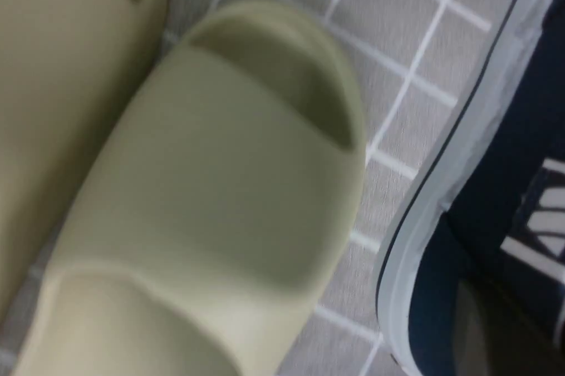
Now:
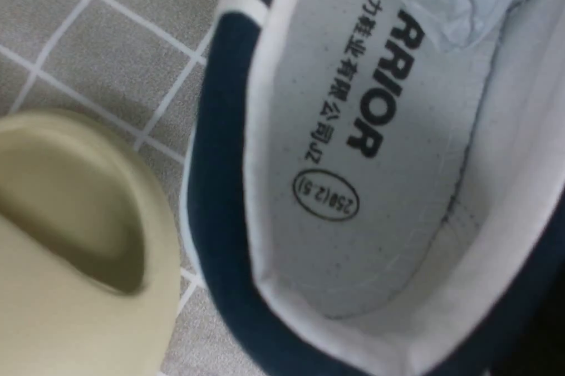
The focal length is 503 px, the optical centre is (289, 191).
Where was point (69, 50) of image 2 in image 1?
out of view
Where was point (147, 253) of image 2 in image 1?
[347, 120]
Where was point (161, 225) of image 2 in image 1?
[353, 97]
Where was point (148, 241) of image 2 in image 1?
[347, 110]
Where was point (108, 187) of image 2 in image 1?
[308, 67]
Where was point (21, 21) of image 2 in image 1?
out of view
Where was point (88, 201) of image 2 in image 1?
[292, 80]
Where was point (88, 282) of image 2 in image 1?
[319, 139]
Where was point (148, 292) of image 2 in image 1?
[353, 152]
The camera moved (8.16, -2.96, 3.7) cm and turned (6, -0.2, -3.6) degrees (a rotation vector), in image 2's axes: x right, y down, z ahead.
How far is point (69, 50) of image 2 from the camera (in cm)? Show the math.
Same point in image 1: out of view, so can't triangulate
Depth by eye ≈ 21.4 cm
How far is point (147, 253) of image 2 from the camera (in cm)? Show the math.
Same point in image 1: (347, 120)
Lens distortion: small
Corrected for the turn = (347, 120) rotated by (-6, 0.2, 3.6) degrees = (351, 177)
Disparity in x = 351 - 147 = 204 px
Pixels from centre = 351 - 289 = 62 px
Depth = (focal length * move right - pixels from centre * move ahead) / disparity = (503 * 8.16 - 62 * 3.7) / 204 = (4104.48 - 229.4) / 204 = 3875.08 / 204 = 19.0 cm
